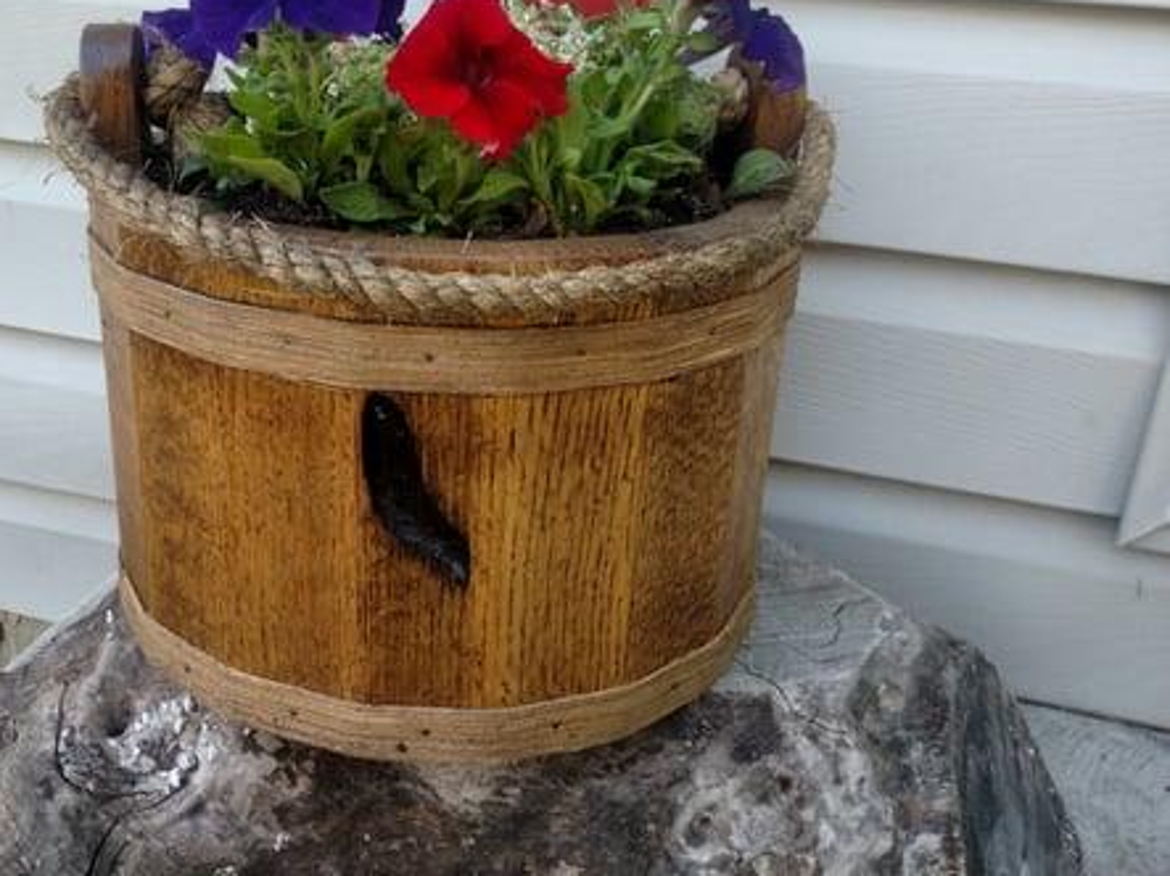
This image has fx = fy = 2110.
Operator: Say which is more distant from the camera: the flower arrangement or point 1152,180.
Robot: Depth comparison of the flower arrangement and point 1152,180: the farther is point 1152,180.
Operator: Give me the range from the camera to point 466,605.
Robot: Point 466,605 lies at roughly 873 mm from the camera.
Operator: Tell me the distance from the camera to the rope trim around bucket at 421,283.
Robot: The distance between the camera and the rope trim around bucket at 421,283 comes out to 796 mm.
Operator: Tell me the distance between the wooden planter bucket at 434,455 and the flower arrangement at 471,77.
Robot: Between the wooden planter bucket at 434,455 and the flower arrangement at 471,77, the distance is 151 mm.
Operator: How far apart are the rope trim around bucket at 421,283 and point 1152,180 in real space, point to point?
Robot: The real-world distance between the rope trim around bucket at 421,283 and point 1152,180 is approximately 430 mm.
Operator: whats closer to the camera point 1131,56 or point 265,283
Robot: Point 1131,56 and point 265,283 differ in depth, and the closer of them is point 265,283.
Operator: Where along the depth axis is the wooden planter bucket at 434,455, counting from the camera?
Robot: The camera is separated from the wooden planter bucket at 434,455 by 845 mm.
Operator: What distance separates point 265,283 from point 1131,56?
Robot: The 3D distance between point 265,283 and point 1131,56 comes to 458 mm.
